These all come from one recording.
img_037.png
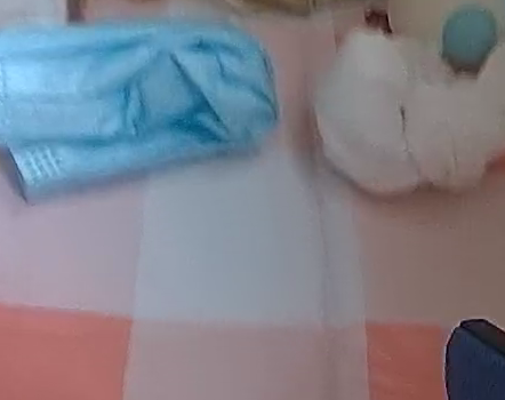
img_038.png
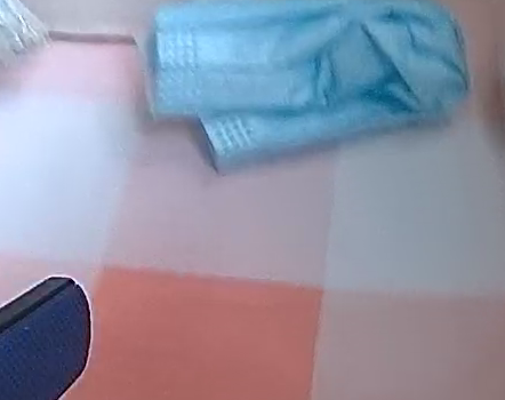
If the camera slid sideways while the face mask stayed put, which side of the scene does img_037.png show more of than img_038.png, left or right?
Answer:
right
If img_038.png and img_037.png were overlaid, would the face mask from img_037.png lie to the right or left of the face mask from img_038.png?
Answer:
left
